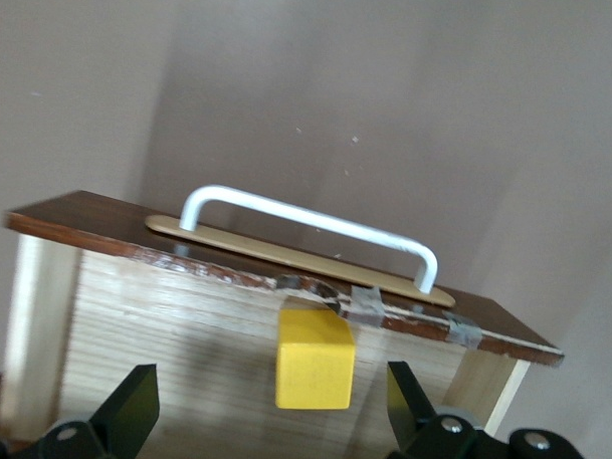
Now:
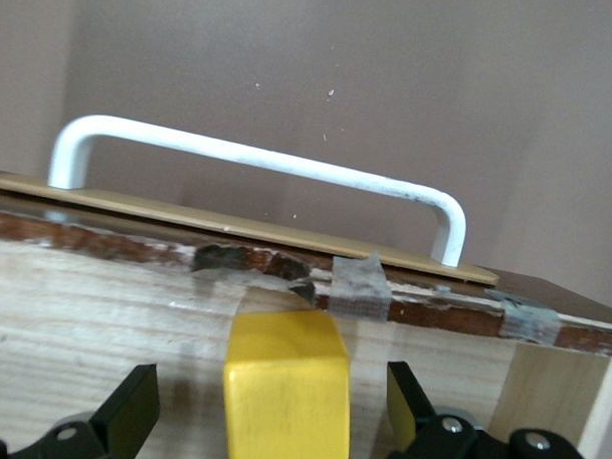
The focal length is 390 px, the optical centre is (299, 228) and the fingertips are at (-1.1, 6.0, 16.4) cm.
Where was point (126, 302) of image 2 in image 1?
[208, 296]
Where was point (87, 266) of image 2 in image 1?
[188, 273]
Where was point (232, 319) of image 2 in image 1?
[277, 312]
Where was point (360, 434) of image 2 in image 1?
[355, 394]
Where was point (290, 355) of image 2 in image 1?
[319, 341]
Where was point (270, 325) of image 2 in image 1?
[305, 319]
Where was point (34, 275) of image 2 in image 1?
[150, 274]
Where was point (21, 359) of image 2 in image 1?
[136, 327]
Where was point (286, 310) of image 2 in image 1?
[313, 309]
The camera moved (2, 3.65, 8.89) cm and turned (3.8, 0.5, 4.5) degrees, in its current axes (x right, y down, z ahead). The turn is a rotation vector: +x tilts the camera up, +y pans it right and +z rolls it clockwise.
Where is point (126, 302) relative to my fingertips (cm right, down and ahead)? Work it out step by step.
Match in image 1: (208, 296)
Lens distortion: small
Corrected for the turn = (208, 296) rotated by (-3.8, -0.5, -4.5) degrees = (210, 330)
Parallax in x = 210 - 126 = 84 px
Pixels from centre = 210 - 299 = -89 px
Depth = (focal length * move right - pixels from centre * move ahead) / parallax = (390 * 2 - (-89) * 8.89) / 84 = (780 - (-791.21)) / 84 = 1571.21 / 84 = 18.7 cm
Right of the camera = (x - centre x) * depth / focal length = (126 - 299) * 18.7 / 390 = -8.3 cm
Down from the camera = (y - centre y) * depth / focal length = (302 - 228) * 18.7 / 390 = 3.5 cm
Offset = (right, down, depth) - fingertips = (-8.3, 3.5, 18.7) - (-1.1, 6.0, 16.4) = (-7.2, -2.5, 2.3) cm
Would the fingertips close on that exact spot? no
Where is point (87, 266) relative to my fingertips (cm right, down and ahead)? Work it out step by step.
Match in image 1: (188, 273)
Lens distortion: small
Corrected for the turn = (188, 273) rotated by (-3.8, -0.5, -4.5) degrees = (188, 308)
Parallax in x = 188 - 87 = 101 px
Pixels from centre = 188 - 299 = -111 px
Depth = (focal length * move right - pixels from centre * move ahead) / parallax = (390 * 2 - (-111) * 8.89) / 101 = (780 - (-986.79)) / 101 = 1766.79 / 101 = 17.5 cm
Right of the camera = (x - centre x) * depth / focal length = (87 - 299) * 17.5 / 390 = -9.5 cm
Down from the camera = (y - centre y) * depth / focal length = (266 - 228) * 17.5 / 390 = 1.7 cm
Offset = (right, down, depth) - fingertips = (-9.5, 1.7, 17.5) - (-1.1, 6.0, 16.4) = (-8.4, -4.3, 1.1) cm
Would the fingertips close on that exact spot? no
